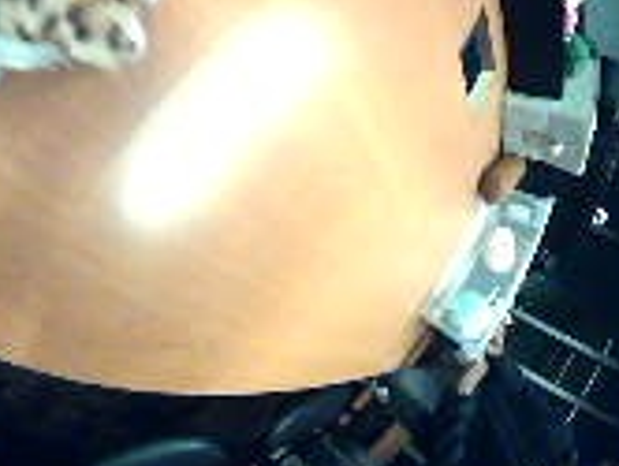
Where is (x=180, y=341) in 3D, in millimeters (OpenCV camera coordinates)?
(-115, 104, 235)

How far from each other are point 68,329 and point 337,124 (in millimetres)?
285

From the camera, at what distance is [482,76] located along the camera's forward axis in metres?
0.431

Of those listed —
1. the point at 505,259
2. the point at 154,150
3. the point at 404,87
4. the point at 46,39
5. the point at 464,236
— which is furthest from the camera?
the point at 464,236

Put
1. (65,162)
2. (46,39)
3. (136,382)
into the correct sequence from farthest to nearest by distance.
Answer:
(136,382) → (65,162) → (46,39)

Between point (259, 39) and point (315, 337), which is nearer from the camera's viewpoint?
point (259, 39)

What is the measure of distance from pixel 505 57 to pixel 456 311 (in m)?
0.615

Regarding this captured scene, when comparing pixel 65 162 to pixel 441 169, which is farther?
pixel 441 169

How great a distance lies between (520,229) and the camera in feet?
2.037

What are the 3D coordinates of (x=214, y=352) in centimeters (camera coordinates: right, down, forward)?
(-9.5, 12.6, 27.0)

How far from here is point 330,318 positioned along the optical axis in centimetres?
39.0

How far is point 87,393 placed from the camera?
2.919 feet

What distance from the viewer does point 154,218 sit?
17.1cm

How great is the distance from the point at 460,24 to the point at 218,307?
50.0 centimetres

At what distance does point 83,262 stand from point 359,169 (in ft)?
0.866

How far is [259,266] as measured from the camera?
10.08 inches

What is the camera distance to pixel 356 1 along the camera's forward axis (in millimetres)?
192

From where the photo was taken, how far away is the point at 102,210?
0.145 metres

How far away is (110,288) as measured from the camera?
0.558 ft

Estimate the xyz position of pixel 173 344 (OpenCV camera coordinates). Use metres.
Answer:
(-0.121, 0.107, 0.231)

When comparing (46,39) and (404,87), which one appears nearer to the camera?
(46,39)

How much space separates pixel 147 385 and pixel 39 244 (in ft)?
0.590

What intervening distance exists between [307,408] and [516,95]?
140.1cm
